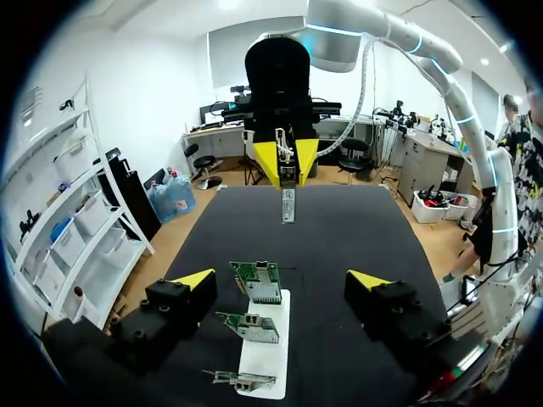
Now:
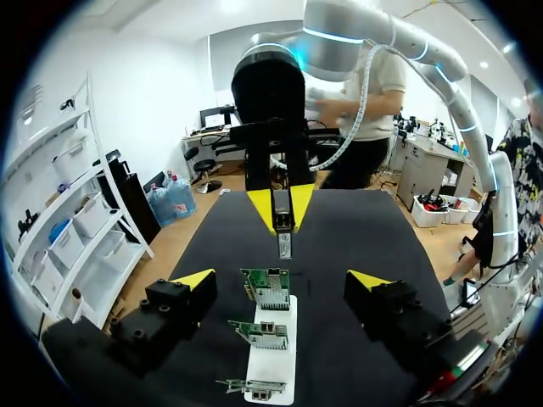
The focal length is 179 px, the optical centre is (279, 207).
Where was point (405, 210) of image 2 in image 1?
[404, 206]
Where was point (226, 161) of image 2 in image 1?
[226, 157]
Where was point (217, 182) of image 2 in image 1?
[217, 178]
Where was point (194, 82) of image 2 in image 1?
[193, 79]
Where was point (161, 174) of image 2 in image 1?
[161, 171]
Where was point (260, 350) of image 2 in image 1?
[251, 344]
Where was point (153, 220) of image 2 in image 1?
[153, 216]
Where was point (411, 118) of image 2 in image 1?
[412, 113]
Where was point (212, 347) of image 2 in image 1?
[206, 340]
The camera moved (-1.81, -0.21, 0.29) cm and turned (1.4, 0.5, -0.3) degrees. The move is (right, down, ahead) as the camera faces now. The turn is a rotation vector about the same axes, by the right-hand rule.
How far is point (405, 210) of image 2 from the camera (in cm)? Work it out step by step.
Match in image 1: (404, 206)
Lens distortion: too large to triangulate
Depth by eye ≈ 166.1 cm
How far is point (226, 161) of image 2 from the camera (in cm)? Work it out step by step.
Match in image 1: (226, 157)
Lens distortion: small
Without the rotation = (226, 157) rotated by (-1.4, -0.5, 0.3) degrees = (225, 161)
Shift in x = 225 − 226 = -1 px, too small to triangulate
Depth by eye ≈ 317.9 cm
